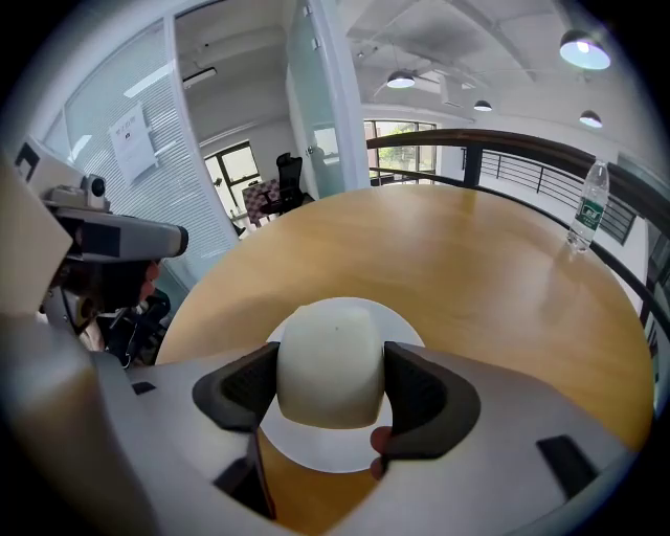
Which is further into the scene, the point at (231, 193) or the point at (441, 236)? The point at (231, 193) is further away.
Does the point at (440, 204) fall at a range of less than 200 mm from the camera? Reply YES or NO. NO
The point at (369, 348) — depth? Somewhere near 71 mm.
Report the depth value at the point at (224, 132). 2357 mm or so.
